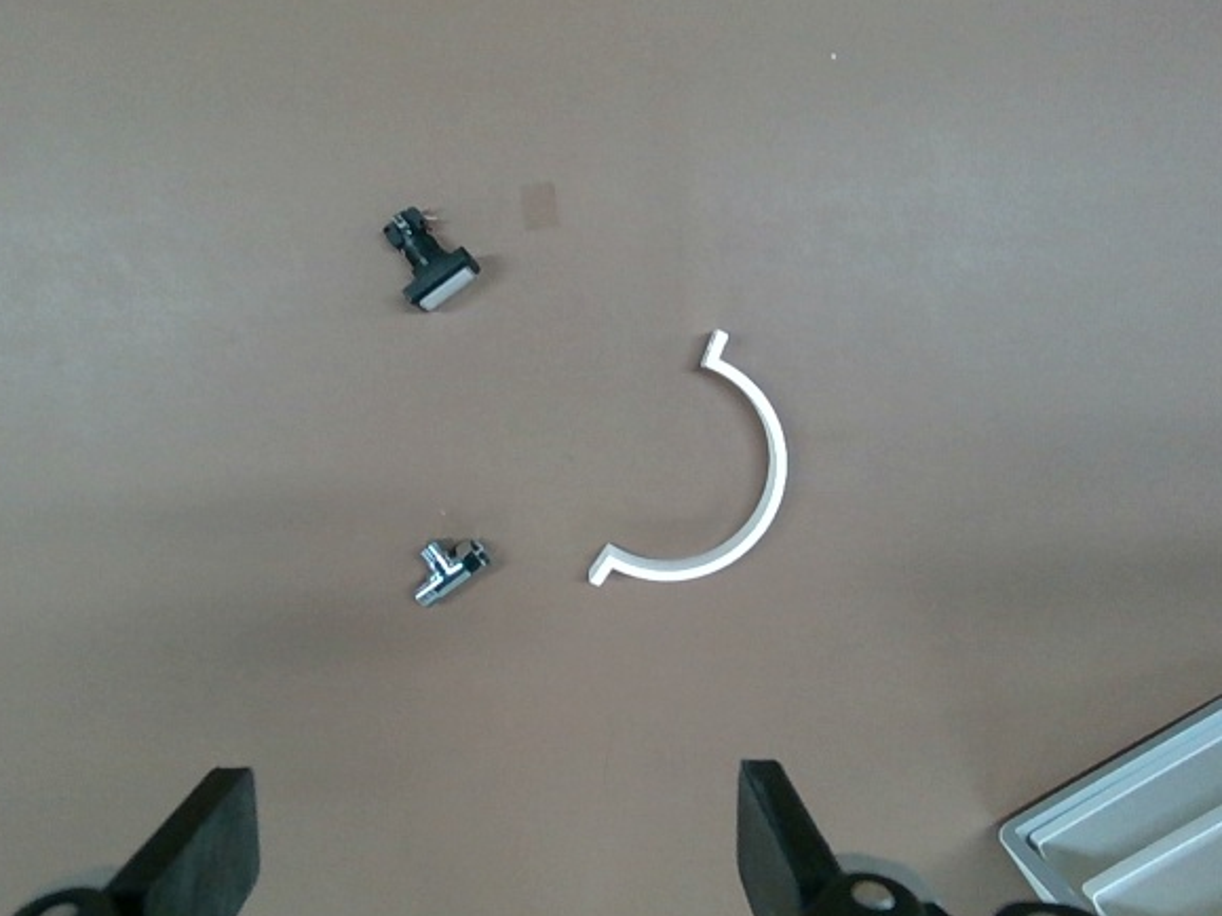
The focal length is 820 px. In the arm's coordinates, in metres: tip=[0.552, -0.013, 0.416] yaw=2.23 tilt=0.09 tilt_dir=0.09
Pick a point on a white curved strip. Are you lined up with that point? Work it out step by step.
White curved strip: at (615, 558)
Going straight down, the gripper lands at: (567, 465)
Gap right in the picture ≈ 0.033 m
Gap up in the picture ≈ -0.064 m
Picture right, in the arm's axes = (cos(yaw), sin(yaw)) = (cos(2.23), sin(2.23)) = (-0.612, 0.790)
Picture up, in the arm's axes = (-sin(yaw), cos(yaw)) = (-0.790, -0.612)
Move = gap right · picture right + gap up · picture up = 0.033 · (-0.612, 0.790) + (-0.064) · (-0.790, -0.612) = (0.030, 0.065) m
New position = tip + move = (0.552, -0.013) + (0.030, 0.065) = (0.582, 0.052) m
Length of the move = √(0.030² + 0.065²) = 0.072 m
Lined up (within 0.02 m)? 0.072 ≥ 0.02, so no
